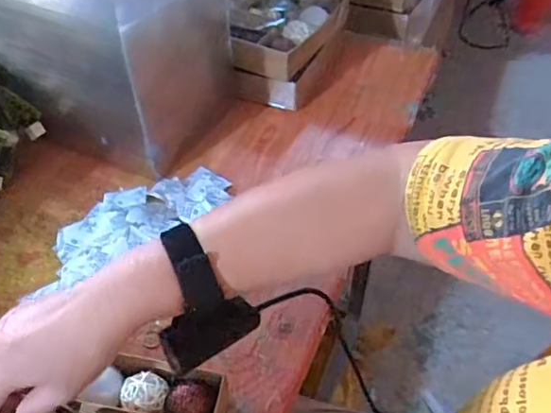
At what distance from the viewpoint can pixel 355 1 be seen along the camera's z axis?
32.10 inches

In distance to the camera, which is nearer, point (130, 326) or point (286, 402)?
point (130, 326)

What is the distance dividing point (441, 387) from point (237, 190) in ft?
2.824

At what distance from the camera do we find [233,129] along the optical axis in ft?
2.209

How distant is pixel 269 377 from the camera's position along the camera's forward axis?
459mm

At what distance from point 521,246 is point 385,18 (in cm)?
60.6

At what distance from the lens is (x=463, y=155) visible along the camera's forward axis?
344 mm

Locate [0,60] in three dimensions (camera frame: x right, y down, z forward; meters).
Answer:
(-0.304, -0.160, 0.604)

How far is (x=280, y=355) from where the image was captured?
468mm

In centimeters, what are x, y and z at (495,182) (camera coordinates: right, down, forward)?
(11.9, -1.3, 31.2)

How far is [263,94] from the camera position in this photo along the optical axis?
27.21 inches

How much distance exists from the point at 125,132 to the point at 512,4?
6.516 feet

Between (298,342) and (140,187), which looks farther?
(140,187)

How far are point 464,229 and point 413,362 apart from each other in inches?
39.43

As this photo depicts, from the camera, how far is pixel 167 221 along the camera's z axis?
0.559 m

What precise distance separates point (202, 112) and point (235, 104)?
0.050 meters

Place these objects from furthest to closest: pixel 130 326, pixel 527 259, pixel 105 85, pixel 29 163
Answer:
pixel 29 163, pixel 105 85, pixel 130 326, pixel 527 259

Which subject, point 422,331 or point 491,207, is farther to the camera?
point 422,331

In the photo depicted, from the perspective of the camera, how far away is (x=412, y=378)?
4.061 ft

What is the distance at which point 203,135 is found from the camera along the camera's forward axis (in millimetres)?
649

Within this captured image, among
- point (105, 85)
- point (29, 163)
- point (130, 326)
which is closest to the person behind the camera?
point (130, 326)

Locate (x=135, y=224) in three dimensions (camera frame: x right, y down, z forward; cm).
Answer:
(-14.2, 1.8, 55.7)

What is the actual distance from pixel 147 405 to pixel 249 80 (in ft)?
1.363
